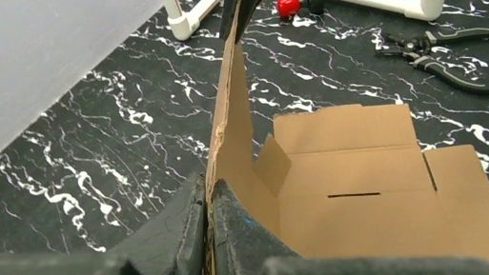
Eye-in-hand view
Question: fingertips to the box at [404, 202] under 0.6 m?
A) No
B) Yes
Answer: B)

